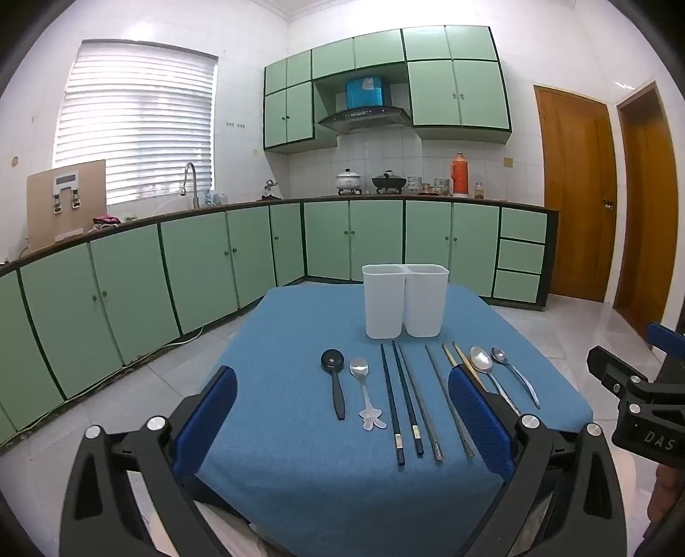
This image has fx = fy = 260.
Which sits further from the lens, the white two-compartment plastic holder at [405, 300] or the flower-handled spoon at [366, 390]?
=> the white two-compartment plastic holder
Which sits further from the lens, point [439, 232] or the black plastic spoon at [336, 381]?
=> point [439, 232]
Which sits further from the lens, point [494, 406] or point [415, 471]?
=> point [415, 471]
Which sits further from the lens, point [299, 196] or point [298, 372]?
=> point [299, 196]
